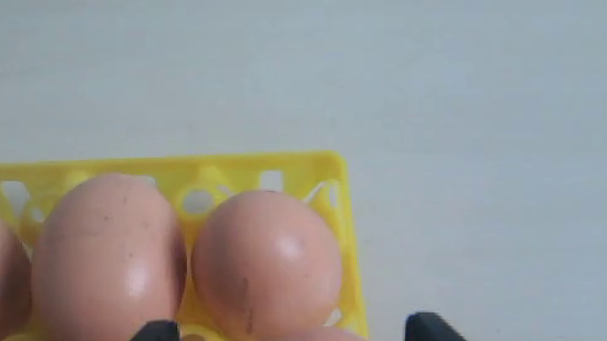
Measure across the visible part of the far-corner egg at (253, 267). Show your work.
Actual span ≈ 4.1 cm
Opposite edges: (194, 286), (337, 242)
Span in pixels = √((337 - 194)² + (286 - 242)²) = 150 px
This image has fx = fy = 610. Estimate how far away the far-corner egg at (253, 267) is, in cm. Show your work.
Depth = focal length × actual span / span in pixels = 610 × 4.1 / 150 = 16.7 cm
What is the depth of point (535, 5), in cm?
30.4
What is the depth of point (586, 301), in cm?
22.5
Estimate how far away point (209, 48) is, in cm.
29.3
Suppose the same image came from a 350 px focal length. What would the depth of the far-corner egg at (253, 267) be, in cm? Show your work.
Depth = focal length × actual span / span in pixels = 350 × 4.1 / 150 = 9.6 cm
